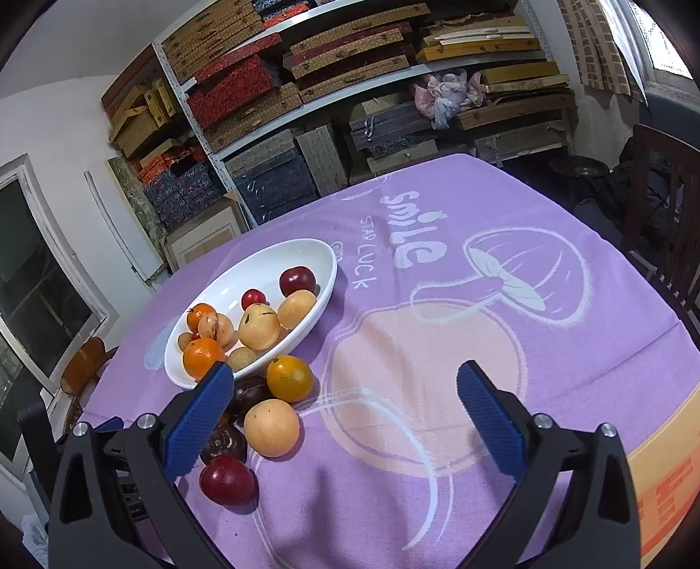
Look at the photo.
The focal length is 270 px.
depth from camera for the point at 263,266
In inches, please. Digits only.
16.1
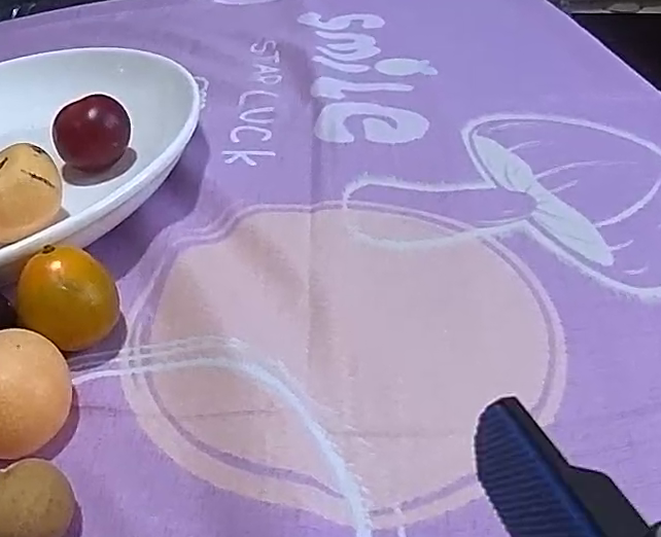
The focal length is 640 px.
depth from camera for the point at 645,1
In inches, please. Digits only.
48.2
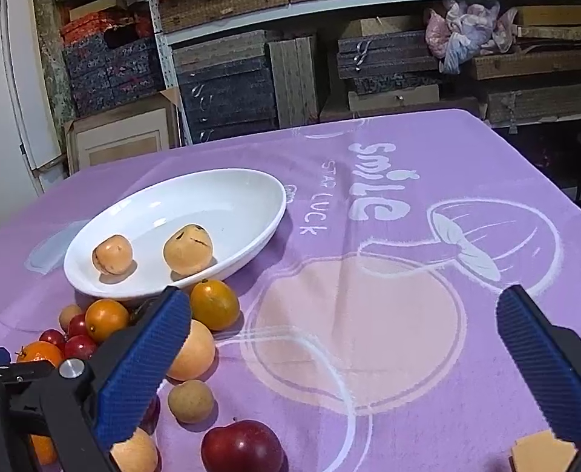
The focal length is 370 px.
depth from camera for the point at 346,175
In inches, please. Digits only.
18.8
